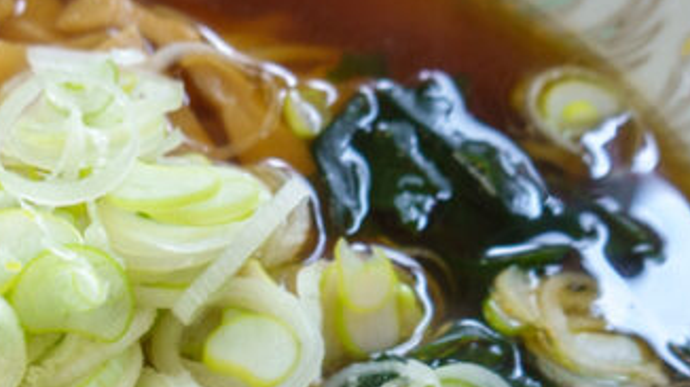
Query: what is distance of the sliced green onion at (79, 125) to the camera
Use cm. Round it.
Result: 17 cm.
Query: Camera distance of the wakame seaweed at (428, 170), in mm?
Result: 194 mm.
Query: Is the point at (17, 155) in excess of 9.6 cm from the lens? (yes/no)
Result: Yes.
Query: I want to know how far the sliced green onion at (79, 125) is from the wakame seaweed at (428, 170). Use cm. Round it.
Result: 5 cm.
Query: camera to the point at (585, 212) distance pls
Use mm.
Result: 195 mm.
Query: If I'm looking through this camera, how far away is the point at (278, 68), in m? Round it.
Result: 0.20 m.
